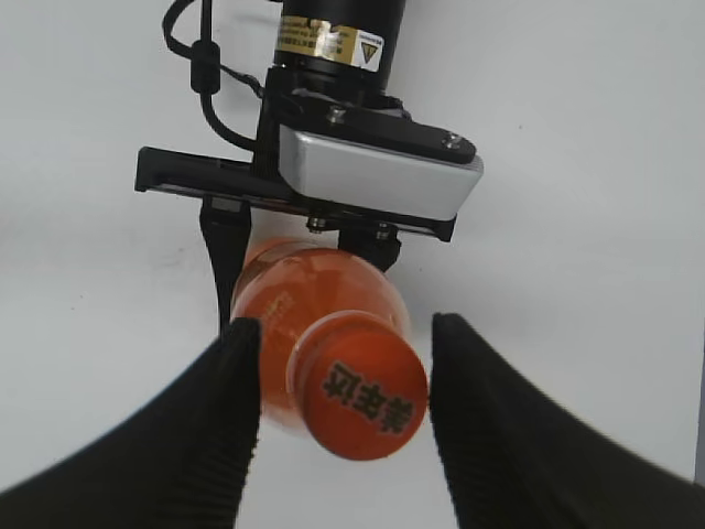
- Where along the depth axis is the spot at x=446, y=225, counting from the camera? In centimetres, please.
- Approximately 34.2 cm.
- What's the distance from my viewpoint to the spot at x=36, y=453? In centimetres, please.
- Estimated at 36.9 cm.
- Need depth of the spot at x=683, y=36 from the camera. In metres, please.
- Approximately 0.466 m.
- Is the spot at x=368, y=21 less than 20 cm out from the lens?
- no
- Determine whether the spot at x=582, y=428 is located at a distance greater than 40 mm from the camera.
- yes
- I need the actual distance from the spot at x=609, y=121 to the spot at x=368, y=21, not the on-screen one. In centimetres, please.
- I'd say 26.9 cm.
